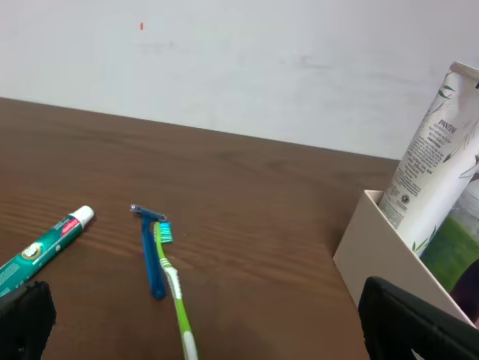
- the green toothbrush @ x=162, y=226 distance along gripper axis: 228 mm
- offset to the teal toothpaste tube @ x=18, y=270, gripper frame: Left 158 mm, down 123 mm, forward 148 mm
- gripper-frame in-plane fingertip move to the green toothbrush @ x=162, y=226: Left 40 mm, down 130 mm
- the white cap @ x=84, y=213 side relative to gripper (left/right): Left
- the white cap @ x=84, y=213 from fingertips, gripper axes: Left 123 mm, down 112 mm, forward 225 mm
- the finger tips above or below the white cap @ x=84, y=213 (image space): Below
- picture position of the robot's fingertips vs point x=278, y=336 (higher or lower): Higher
